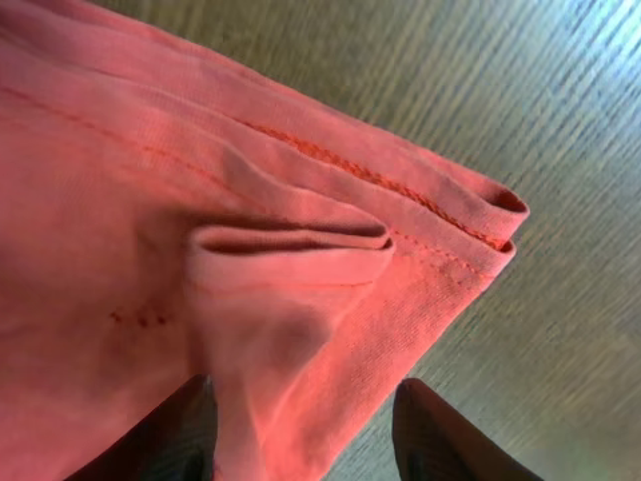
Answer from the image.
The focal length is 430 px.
Report the horizontal and vertical correction that brings the gripper in line with the red fabric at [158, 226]. A rough figure will do. Answer in a sentence. Adjust 4 cm left and 3 cm up.
How much more forward travel do the fingers need to be level with the red fabric? A rough figure will do. Tell me briefly. 3 cm along the approach axis.
